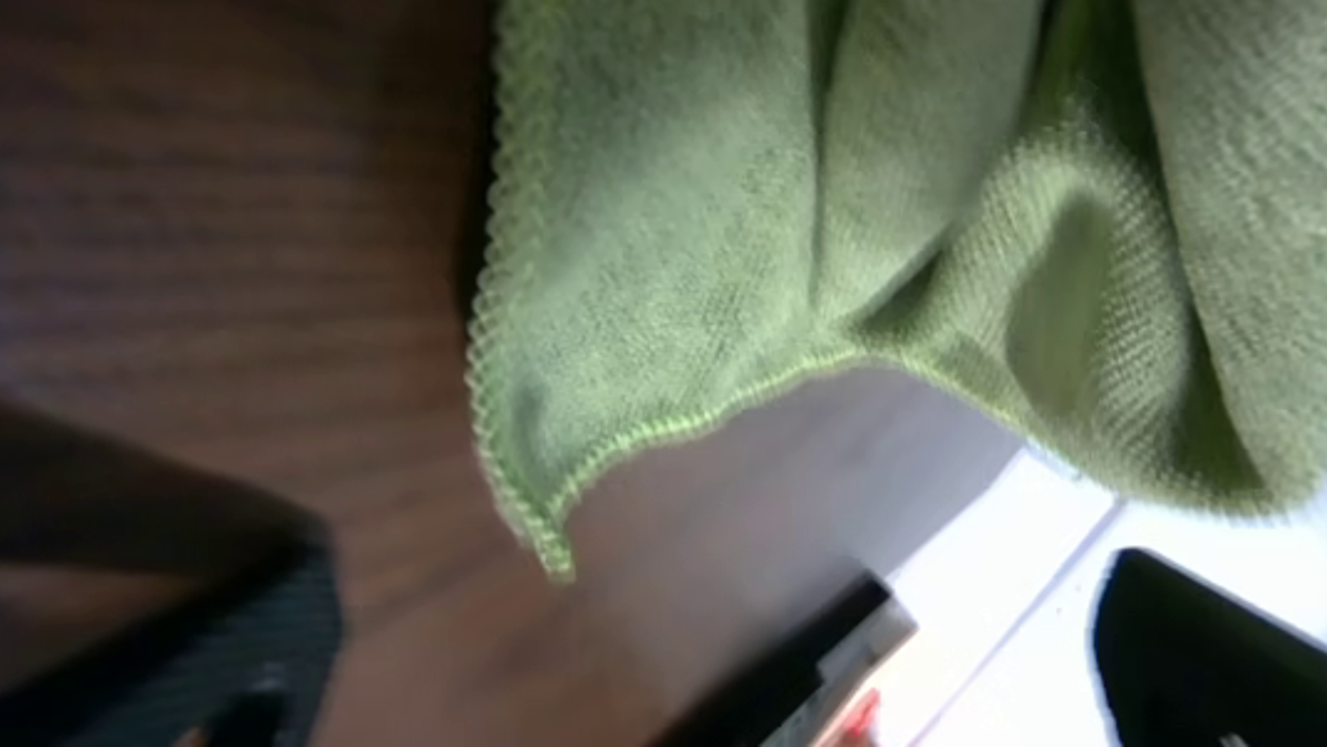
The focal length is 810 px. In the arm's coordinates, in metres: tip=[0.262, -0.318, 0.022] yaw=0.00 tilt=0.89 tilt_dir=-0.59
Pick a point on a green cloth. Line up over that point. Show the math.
Green cloth: pixel (995, 122)
Spot straight below the gripper: (537, 423)
Offset right in the image: about 0.067 m
Offset up in the image: about 0.025 m
Image right, in the arm's axes = (cos(yaw), sin(yaw)) = (cos(0.00), sin(0.00)) = (1.000, 0.000)
Image up, in the arm's axes = (-sin(yaw), cos(yaw)) = (0.000, 1.000)
Move = offset right * image right + offset up * image up = 0.067 * (1.000, 0.000) + 0.025 * (0.000, 1.000) = (0.067, 0.025) m
Goal = tip + move = (0.262, -0.318) + (0.067, 0.025) = (0.329, -0.293) m
Distance to move = sqrt(0.067^2 + 0.025^2) = 0.072 m
Lined up to begin with (within 0.02 m)? 0.072 >= 0.02, so no
